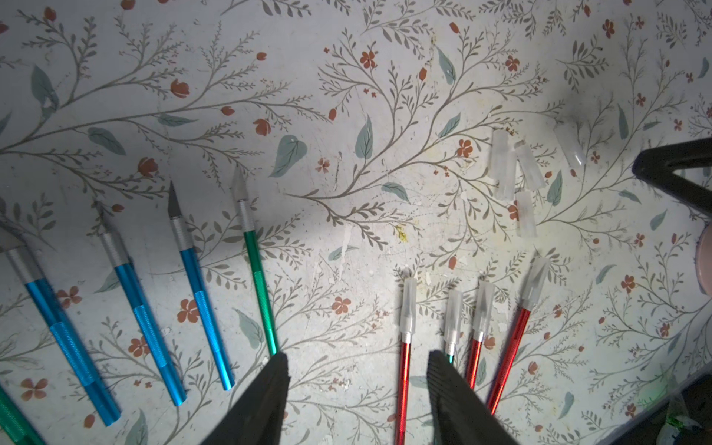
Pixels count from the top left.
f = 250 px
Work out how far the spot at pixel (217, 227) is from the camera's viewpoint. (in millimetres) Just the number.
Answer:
173
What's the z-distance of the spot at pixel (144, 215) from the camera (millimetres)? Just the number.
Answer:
162
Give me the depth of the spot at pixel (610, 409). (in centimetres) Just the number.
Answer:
26.3
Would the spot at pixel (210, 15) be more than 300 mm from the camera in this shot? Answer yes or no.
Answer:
no
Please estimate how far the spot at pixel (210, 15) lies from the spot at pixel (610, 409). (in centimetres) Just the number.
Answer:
49.6
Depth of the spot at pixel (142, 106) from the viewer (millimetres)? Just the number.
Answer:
161
